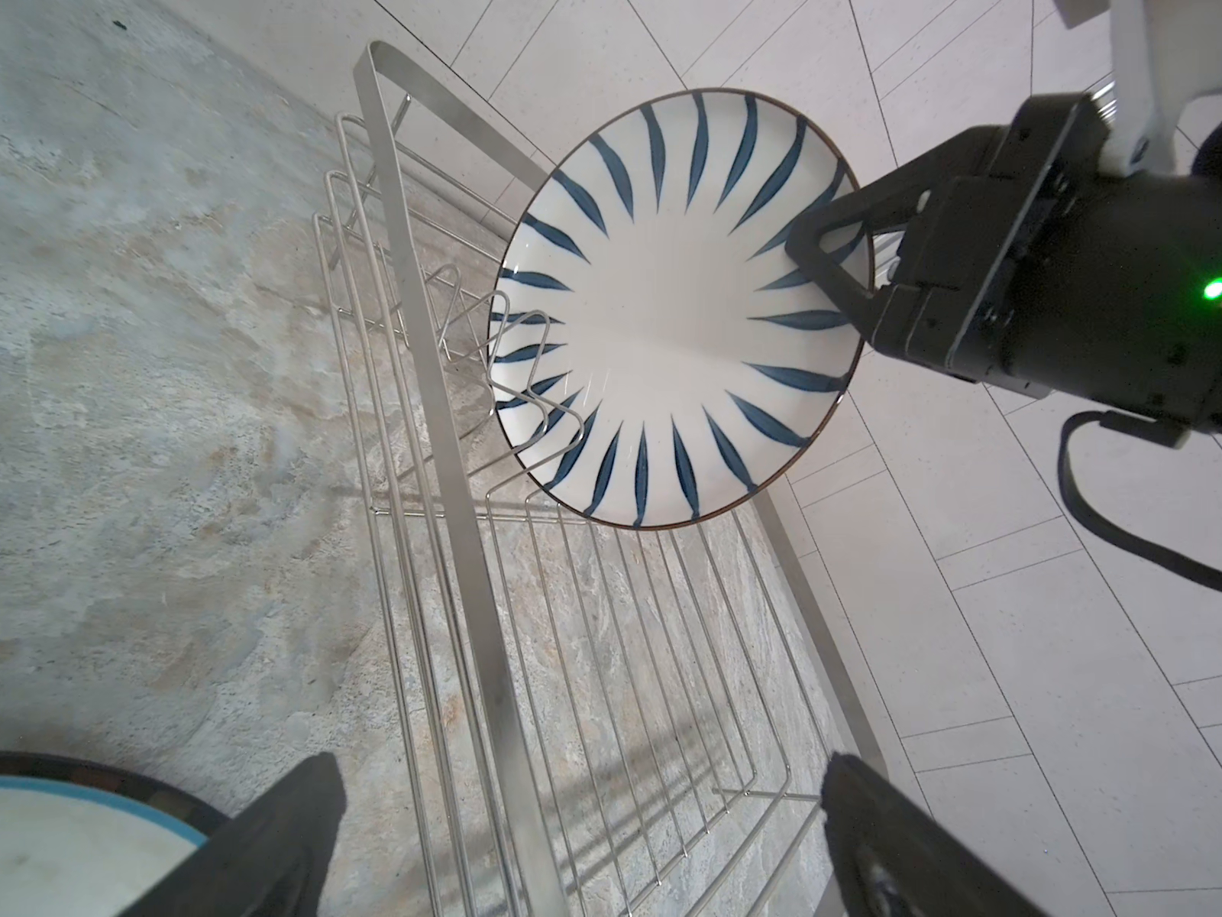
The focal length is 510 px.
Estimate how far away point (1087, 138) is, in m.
0.132
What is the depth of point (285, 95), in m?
0.349
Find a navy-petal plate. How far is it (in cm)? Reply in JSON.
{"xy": [674, 332], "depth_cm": 26.4}
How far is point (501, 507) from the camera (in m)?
0.336
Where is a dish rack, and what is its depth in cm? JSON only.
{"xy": [628, 704], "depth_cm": 35.0}
